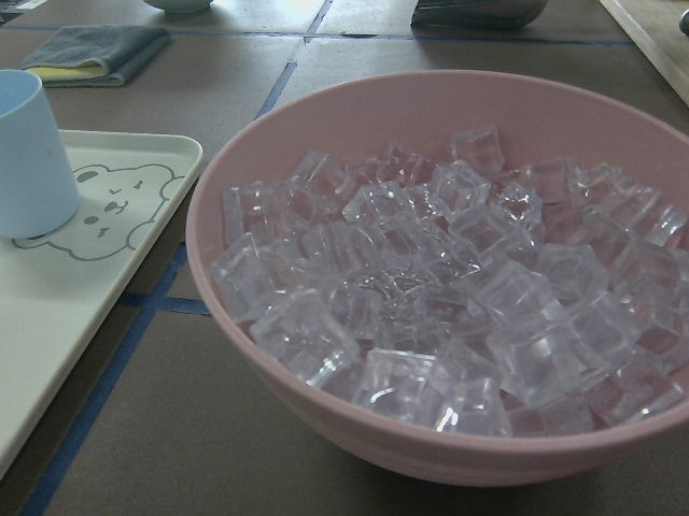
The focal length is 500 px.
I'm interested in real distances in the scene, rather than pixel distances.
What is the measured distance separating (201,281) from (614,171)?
18.7cm

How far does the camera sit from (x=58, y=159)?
1.020 feet

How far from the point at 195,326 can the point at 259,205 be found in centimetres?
9.5

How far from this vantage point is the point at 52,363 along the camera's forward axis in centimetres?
25.0

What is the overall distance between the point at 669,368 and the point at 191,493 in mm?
184

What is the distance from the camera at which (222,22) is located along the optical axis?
599 mm

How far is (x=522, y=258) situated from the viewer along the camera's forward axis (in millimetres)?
219

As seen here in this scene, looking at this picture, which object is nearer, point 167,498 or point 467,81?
point 167,498

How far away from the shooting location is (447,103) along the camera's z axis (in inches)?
10.19

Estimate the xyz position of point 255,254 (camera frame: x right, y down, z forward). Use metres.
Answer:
(-0.030, -0.002, 0.170)

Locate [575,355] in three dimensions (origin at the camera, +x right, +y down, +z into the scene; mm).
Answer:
(77, 31, 166)

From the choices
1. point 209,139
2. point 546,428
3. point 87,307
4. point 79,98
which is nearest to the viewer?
point 546,428

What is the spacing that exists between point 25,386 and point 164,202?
0.482 feet

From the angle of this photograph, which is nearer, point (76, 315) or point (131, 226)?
point (76, 315)

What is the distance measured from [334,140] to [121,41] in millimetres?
385

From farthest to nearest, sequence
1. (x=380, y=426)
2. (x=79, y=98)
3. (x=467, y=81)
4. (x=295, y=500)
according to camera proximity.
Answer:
(x=79, y=98), (x=467, y=81), (x=295, y=500), (x=380, y=426)

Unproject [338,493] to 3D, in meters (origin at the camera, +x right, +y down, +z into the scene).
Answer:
(-0.003, 0.093, 0.200)

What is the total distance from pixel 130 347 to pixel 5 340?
0.226 ft

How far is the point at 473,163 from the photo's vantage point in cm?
26.2

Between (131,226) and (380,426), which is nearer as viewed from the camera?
(380,426)

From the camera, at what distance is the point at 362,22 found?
580 millimetres

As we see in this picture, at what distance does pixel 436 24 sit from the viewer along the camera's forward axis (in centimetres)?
56.3

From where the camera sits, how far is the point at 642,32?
48.8cm
